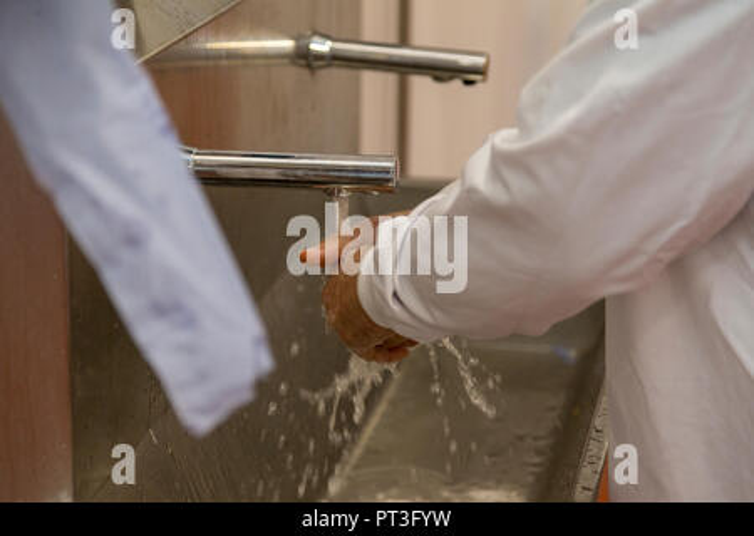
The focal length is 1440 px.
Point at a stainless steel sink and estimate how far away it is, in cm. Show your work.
Location: (312, 364)
Edges: (76, 379), (588, 419)
Size in the image = √((588 - 76)² + (419 - 379)²) = 514 px
Real size ≈ 43.6 cm
Distance = focal length × real size / size in the image = 1440 × 43.6 / 514 = 122.1 cm
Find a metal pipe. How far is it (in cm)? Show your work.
Location: (334, 56)
Edges: (156, 56), (488, 62)
Size in the image = √((488 - 156)² + (62 - 56)²) = 332 px
Real size ≈ 29.7 cm
Distance = focal length × real size / size in the image = 1440 × 29.7 / 332 = 128.8 cm
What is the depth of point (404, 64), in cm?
130.3
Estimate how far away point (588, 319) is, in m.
1.462
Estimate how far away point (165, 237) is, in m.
0.616
